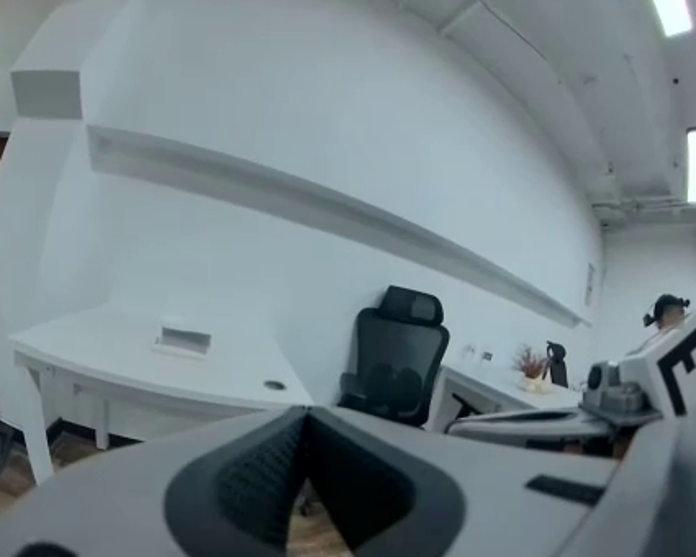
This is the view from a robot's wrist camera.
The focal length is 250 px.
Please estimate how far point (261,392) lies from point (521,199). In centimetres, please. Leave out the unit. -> 220.5
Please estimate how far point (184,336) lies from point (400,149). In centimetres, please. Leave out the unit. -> 128.0
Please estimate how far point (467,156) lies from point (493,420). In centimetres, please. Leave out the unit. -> 171.0
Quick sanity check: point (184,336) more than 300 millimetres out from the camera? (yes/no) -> yes
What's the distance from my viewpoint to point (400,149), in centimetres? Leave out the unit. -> 120.5
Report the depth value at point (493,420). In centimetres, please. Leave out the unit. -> 14.1
